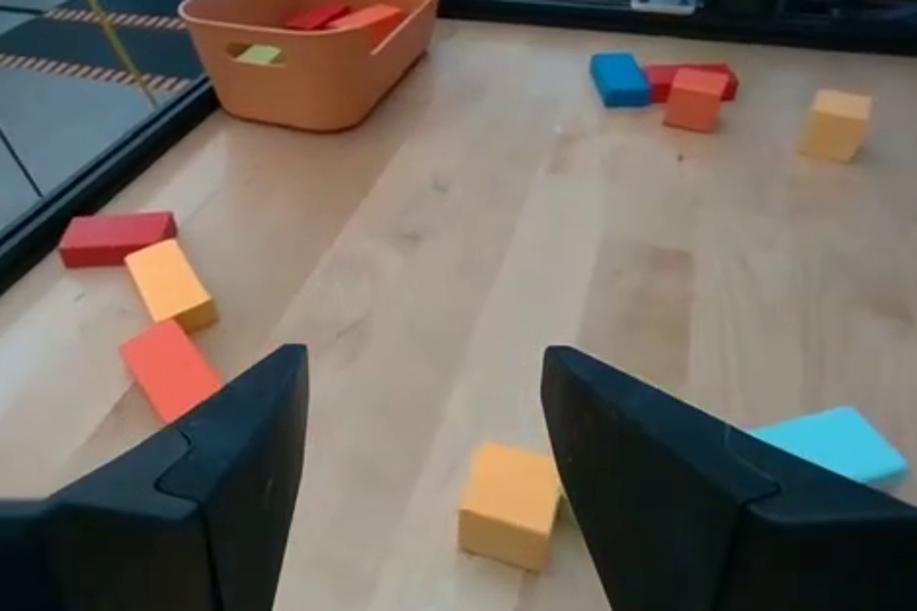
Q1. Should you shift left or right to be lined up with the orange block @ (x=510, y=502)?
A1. The lateral correction needed for the orange block @ (x=510, y=502) is to the right.

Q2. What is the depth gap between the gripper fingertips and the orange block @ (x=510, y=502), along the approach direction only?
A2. The remaining forward travel before the fingers are even with the orange block @ (x=510, y=502) is 7 centimetres.

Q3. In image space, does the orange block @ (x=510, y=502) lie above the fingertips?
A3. No.

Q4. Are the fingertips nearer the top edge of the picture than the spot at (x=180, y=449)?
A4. Yes.

